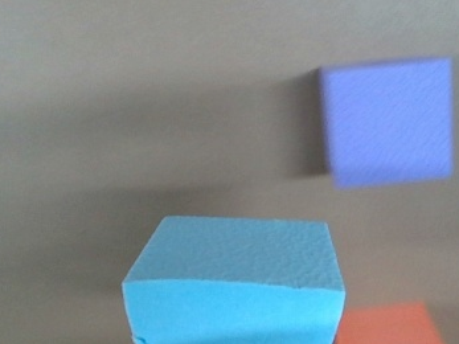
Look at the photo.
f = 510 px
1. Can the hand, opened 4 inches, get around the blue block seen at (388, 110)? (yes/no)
yes
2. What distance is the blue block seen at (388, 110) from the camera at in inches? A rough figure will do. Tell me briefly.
It's about 10 inches away.
